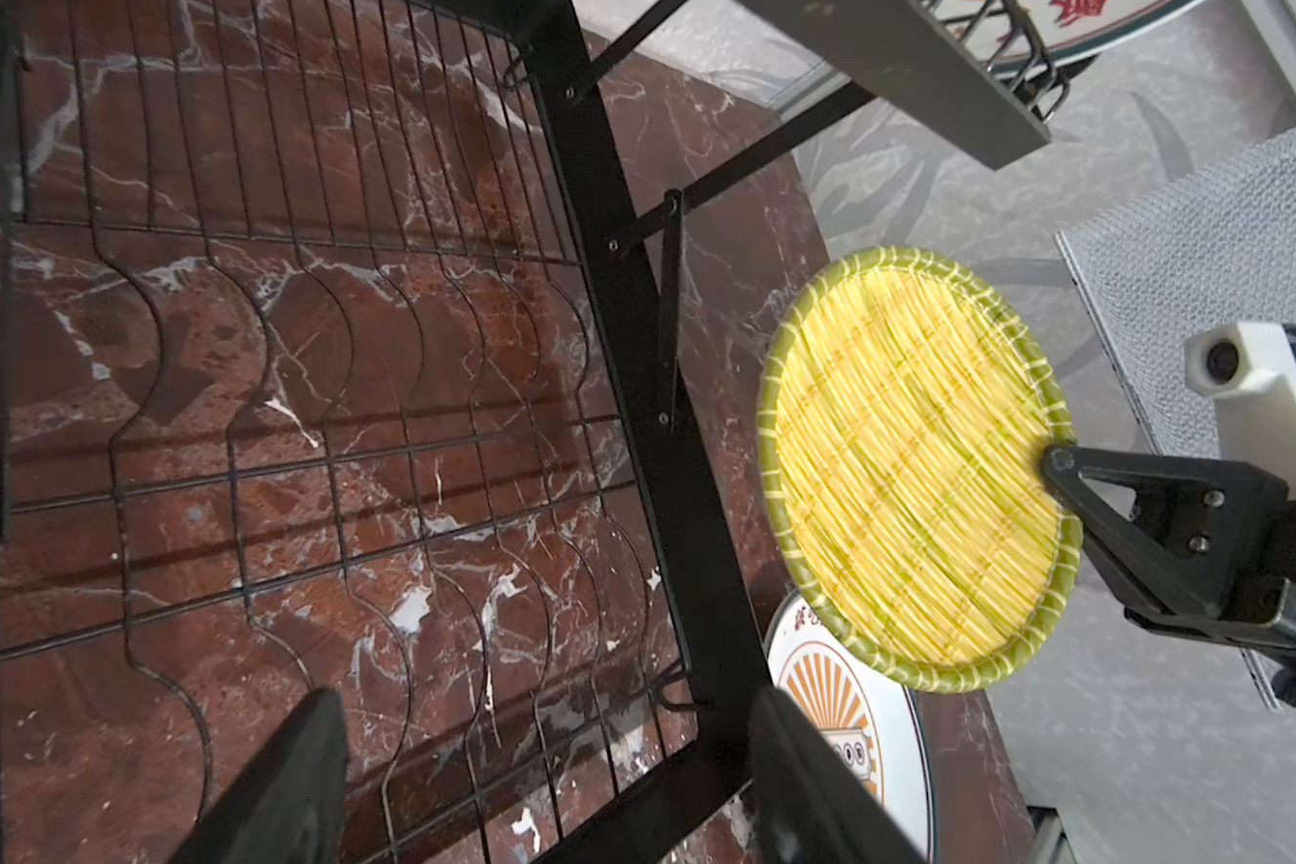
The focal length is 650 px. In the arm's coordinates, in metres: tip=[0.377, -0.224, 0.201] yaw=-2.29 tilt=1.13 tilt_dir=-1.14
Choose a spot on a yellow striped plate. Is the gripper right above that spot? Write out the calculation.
Yellow striped plate: at (912, 400)
Spot straight below the gripper: (199, 733)
Error right in the picture ≈ 0.224 m
Error up in the picture ≈ 0.122 m
Picture right, in the arm's axes = (cos(yaw), sin(yaw)) = (cos(-2.29), sin(-2.29)) = (-0.659, -0.752)
Picture up, in the arm's axes = (-sin(yaw), cos(yaw)) = (0.752, -0.659)
Move = error right * picture right + error up * picture up = 0.224 * (-0.659, -0.752) + 0.122 * (0.752, -0.659) = (-0.056, -0.249) m
New position = tip + move = (0.377, -0.224) + (-0.056, -0.249) = (0.321, -0.473) m
Distance to move = sqrt((-0.056)^2 + (-0.249)^2) = 0.255 m
Lined up (within 0.02 m)? 0.255 >= 0.02, so no
